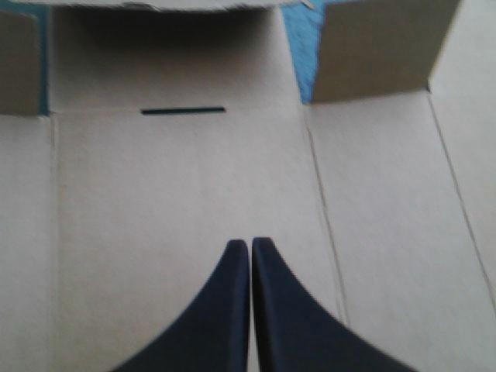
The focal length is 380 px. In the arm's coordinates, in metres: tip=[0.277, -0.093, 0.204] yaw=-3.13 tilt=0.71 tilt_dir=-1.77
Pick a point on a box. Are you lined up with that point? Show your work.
Box: pixel (178, 186)
Going straight down, the gripper lands at: (211, 283)
Offset right in the image ≈ -0.023 m
Offset up in the image ≈ 0.064 m
Image right, in the arm's axes = (cos(yaw), sin(yaw)) = (cos(-3.13), sin(-3.13)) = (-1.000, -0.012)
Image up, in the arm's axes = (-sin(yaw), cos(yaw)) = (0.012, -1.000)
Move = offset right · image right + offset up · image up = -0.023 · (-1.000, -0.012) + 0.064 · (0.012, -1.000) = (0.024, -0.064) m
Goal = tip + move = (0.277, -0.093) + (0.024, -0.064) = (0.301, -0.157) m
Distance to move = √(0.024² + (-0.064)²) = 0.068 m
Lined up (within 0.02 m)? 0.068 ≥ 0.02, so no
